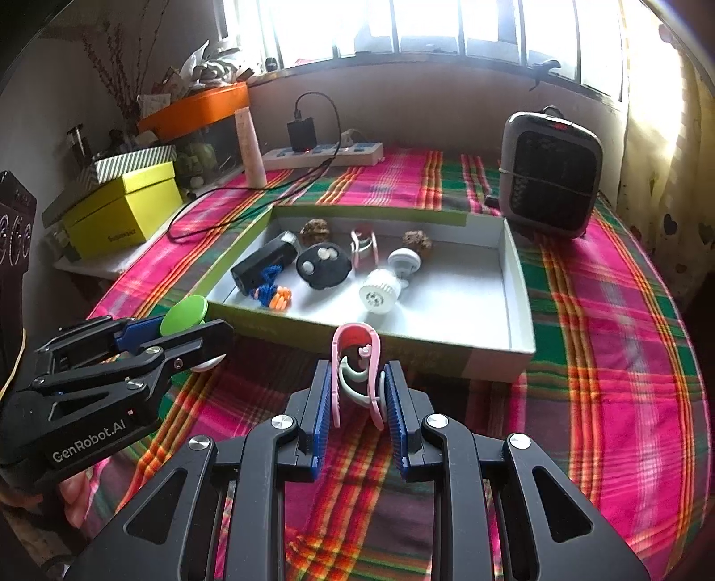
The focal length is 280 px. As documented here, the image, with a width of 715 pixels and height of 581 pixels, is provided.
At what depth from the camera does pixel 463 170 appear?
15.77 inches

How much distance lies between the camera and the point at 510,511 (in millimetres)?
47

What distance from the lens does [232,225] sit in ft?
1.102

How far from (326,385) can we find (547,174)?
28.2 centimetres

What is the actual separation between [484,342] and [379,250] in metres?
0.129

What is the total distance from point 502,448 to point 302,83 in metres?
0.703

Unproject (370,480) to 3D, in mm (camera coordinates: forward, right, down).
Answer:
(123, 8, 96)

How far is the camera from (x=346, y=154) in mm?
427

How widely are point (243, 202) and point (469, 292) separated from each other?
1.165 feet

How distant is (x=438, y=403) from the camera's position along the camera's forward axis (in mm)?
150

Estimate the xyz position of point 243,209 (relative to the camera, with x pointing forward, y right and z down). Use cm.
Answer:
(36.9, -16.6, -13.4)

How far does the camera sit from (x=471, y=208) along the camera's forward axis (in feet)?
0.973

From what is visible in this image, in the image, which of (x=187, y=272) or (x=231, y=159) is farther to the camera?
(x=231, y=159)

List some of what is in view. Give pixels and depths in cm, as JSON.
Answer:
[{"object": "box", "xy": [519, 286], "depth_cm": 16.7}]

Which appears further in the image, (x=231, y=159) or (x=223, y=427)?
(x=231, y=159)

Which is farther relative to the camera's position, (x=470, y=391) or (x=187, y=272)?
(x=187, y=272)

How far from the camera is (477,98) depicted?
1.351 feet

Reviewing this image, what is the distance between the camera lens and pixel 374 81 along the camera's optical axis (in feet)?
1.473
